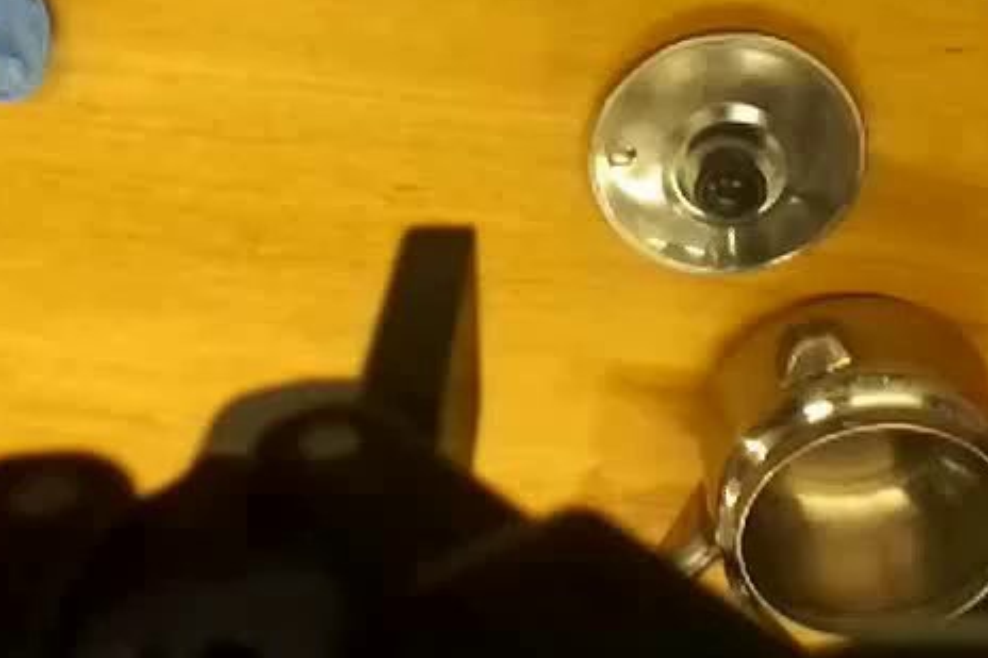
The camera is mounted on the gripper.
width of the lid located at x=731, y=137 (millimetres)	93
